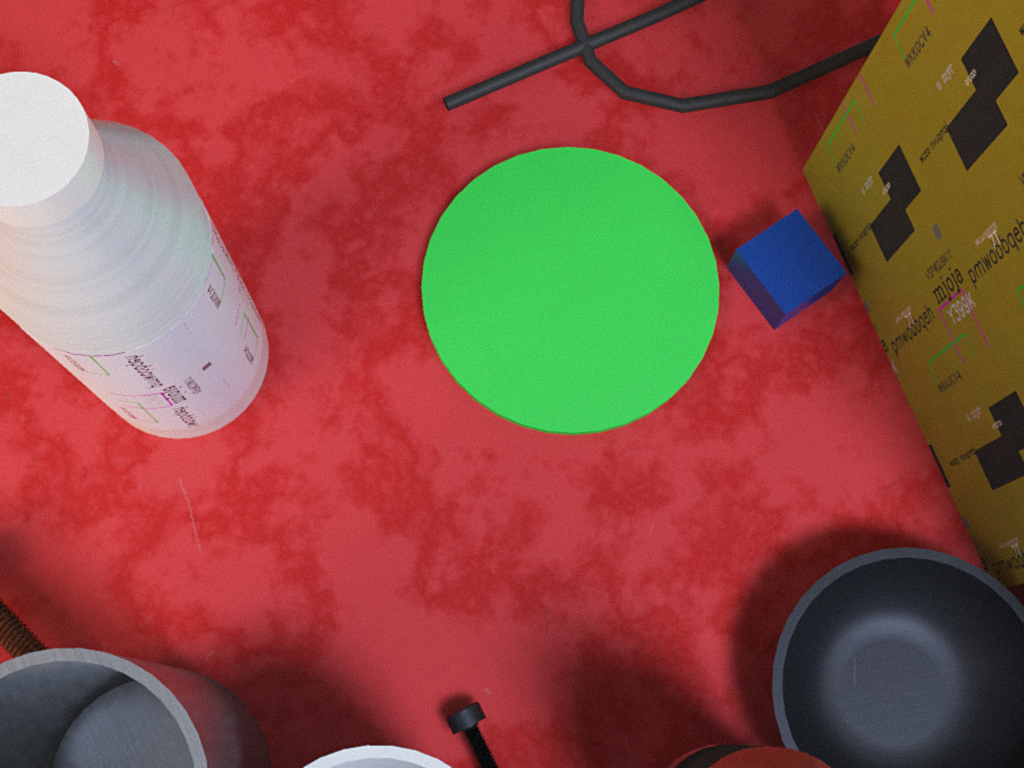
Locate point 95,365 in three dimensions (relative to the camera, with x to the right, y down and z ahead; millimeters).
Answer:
(-108, -5, 383)

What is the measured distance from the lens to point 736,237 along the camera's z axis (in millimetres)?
498

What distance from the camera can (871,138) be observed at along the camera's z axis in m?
0.438

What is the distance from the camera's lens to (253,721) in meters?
0.450

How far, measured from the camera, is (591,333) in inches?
19.11

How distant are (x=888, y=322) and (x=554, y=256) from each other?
11.1cm

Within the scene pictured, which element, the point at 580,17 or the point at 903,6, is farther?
the point at 580,17

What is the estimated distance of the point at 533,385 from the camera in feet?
1.577

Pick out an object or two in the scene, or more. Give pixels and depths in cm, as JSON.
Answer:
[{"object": "coaster", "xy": [570, 290], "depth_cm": 48.9}, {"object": "block", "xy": [785, 269], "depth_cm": 47.6}]

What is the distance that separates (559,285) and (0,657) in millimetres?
213

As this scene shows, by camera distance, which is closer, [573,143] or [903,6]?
[903,6]

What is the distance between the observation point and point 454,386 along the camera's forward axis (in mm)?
484

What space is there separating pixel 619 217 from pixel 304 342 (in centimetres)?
11.3

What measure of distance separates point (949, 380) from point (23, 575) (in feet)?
0.962

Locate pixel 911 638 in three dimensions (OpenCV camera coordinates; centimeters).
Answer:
(12.6, 8.0, 46.5)

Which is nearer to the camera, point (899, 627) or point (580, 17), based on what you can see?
point (899, 627)

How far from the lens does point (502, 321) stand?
485mm

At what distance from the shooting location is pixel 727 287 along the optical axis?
494 mm
